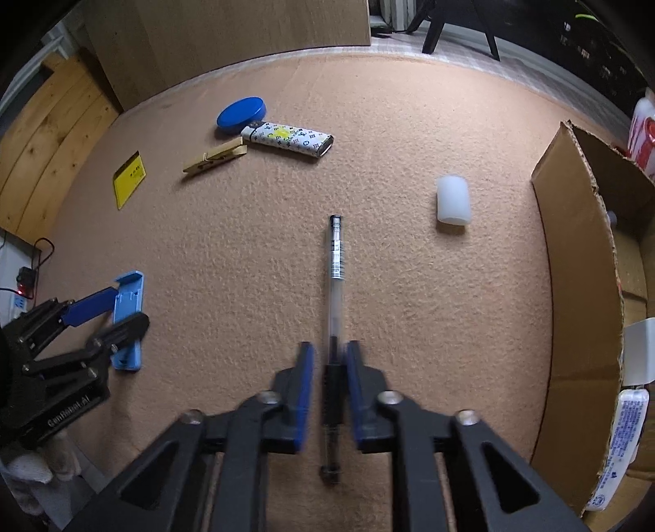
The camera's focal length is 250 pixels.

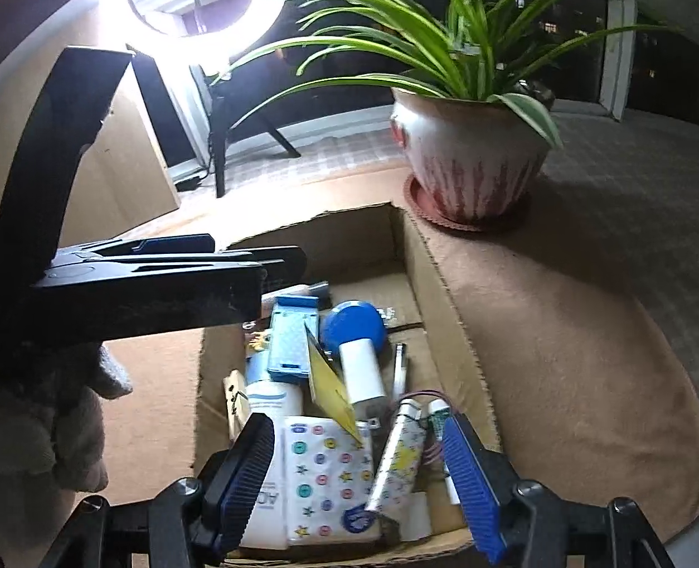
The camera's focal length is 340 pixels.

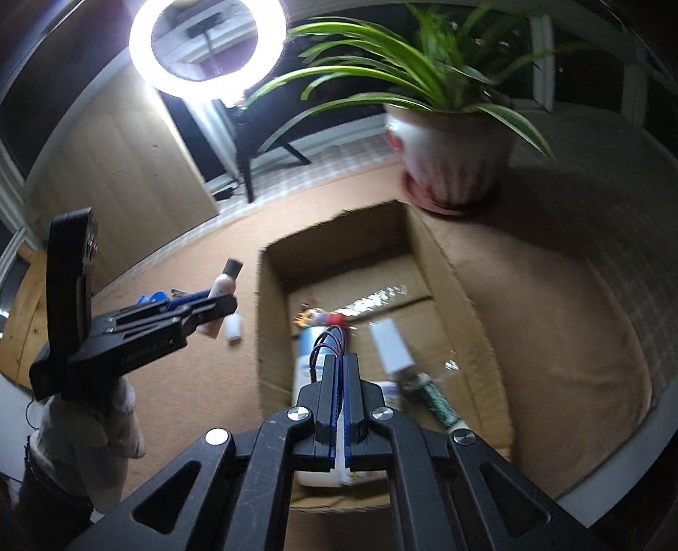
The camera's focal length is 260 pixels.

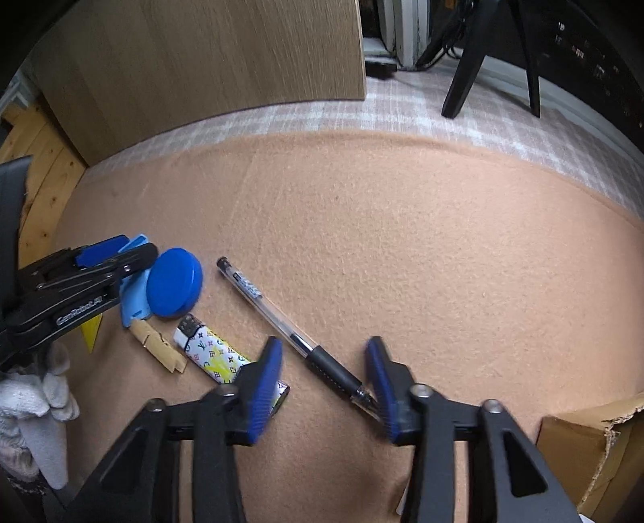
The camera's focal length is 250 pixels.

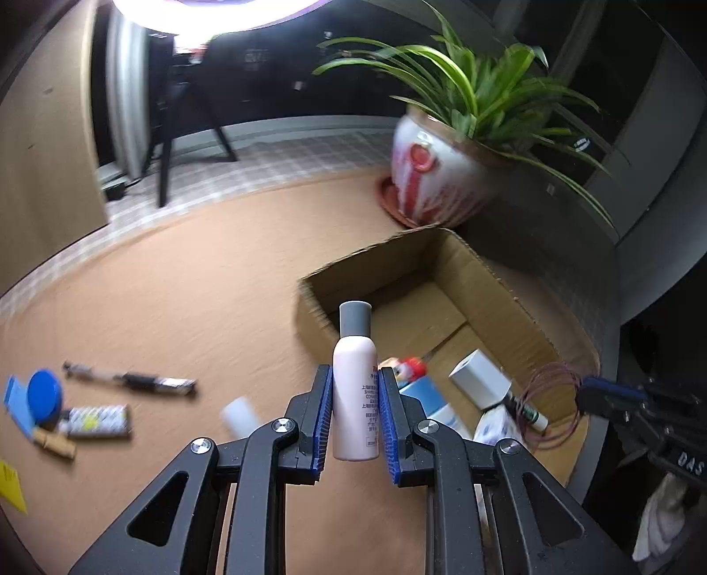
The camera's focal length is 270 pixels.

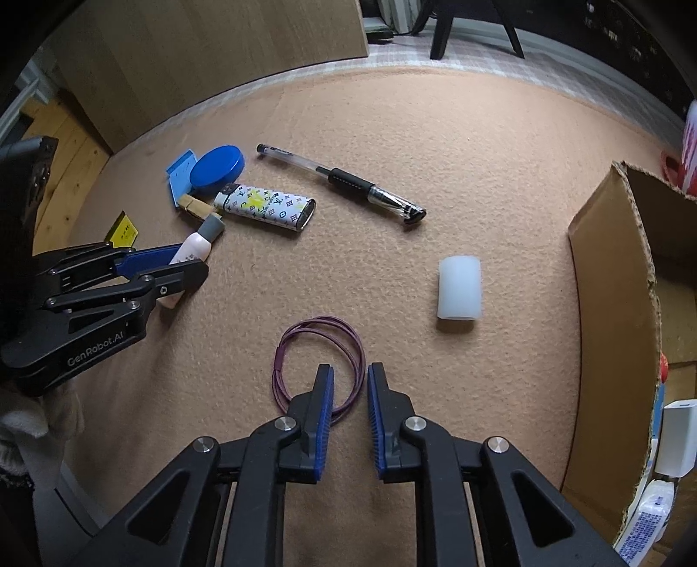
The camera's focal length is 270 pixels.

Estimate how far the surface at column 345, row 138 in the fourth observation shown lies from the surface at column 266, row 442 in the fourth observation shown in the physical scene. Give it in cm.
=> 21.7 cm.
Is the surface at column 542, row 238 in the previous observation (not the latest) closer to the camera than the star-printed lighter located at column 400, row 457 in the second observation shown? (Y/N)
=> N.
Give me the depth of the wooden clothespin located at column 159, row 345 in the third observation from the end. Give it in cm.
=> 13.4 cm.
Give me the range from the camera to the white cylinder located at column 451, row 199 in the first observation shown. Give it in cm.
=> 13.2 cm.
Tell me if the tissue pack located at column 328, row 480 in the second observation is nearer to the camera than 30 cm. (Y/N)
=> Y.
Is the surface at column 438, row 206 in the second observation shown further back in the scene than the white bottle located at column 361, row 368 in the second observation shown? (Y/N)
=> Y.
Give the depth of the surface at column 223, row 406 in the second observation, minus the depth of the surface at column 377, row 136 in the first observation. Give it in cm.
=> 5.4 cm.
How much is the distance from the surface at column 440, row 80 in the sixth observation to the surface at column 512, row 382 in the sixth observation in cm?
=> 26.0 cm.
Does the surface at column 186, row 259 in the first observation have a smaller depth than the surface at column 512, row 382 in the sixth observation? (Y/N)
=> N.
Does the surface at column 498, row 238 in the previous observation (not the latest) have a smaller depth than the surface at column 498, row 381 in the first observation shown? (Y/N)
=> N.
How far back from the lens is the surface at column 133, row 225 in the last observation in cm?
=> 21.5 cm.
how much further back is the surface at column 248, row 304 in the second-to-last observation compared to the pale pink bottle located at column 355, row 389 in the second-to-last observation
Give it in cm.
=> 11.9 cm.
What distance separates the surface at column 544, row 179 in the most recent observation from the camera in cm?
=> 13.4 cm.
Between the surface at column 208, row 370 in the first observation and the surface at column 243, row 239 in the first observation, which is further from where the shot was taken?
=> The surface at column 243, row 239 in the first observation.
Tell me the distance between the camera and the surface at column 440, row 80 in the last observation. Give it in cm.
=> 18.0 cm.
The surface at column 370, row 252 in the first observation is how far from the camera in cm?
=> 14.2 cm.
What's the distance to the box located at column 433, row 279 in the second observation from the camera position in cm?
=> 23.9 cm.
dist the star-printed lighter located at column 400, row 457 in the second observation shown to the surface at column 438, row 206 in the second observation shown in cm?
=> 25.9 cm.
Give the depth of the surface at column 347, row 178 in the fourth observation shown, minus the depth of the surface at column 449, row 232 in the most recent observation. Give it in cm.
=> 2.2 cm.
